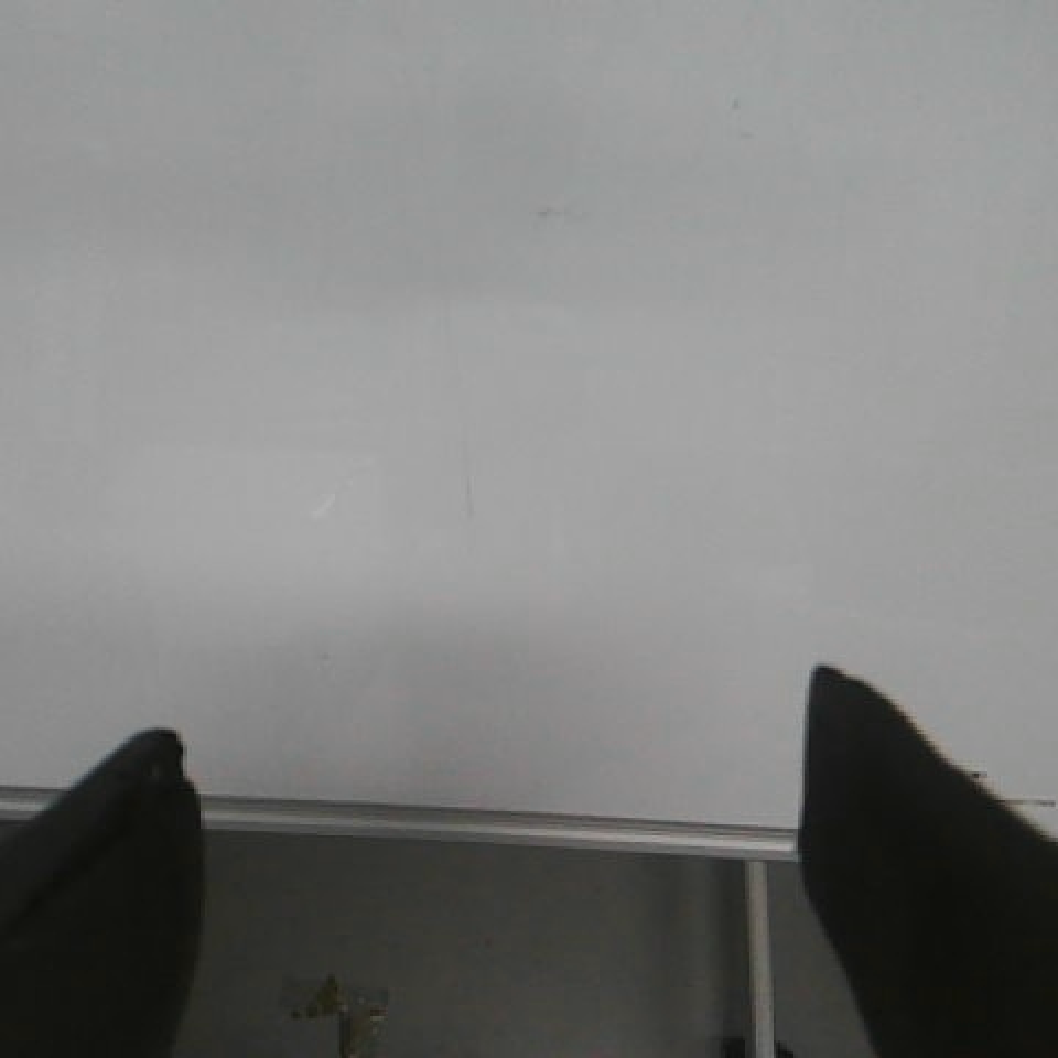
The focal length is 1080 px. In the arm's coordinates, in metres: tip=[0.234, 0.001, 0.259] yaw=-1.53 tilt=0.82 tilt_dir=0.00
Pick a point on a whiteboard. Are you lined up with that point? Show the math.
Whiteboard: pixel (417, 406)
Spot straight below the gripper: (479, 1018)
Gap right in the picture: about -0.020 m
Gap up in the picture: about 0.147 m
Picture right, in the arm's axes = (cos(yaw), sin(yaw)) = (cos(-1.53), sin(-1.53)) = (0.041, -0.999)
Picture up, in the arm's axes = (-sin(yaw), cos(yaw)) = (0.999, 0.041)
Move = gap right * picture right + gap up * picture up = -0.020 * (0.041, -0.999) + 0.147 * (0.999, 0.041) = (0.146, 0.026) m
Goal = tip + move = (0.234, 0.001) + (0.146, 0.026) = (0.380, 0.027) m
Length of the move = sqrt(0.146^2 + 0.026^2) = 0.148 m
Lined up (within 0.02 m)? 0.148 >= 0.02, so no
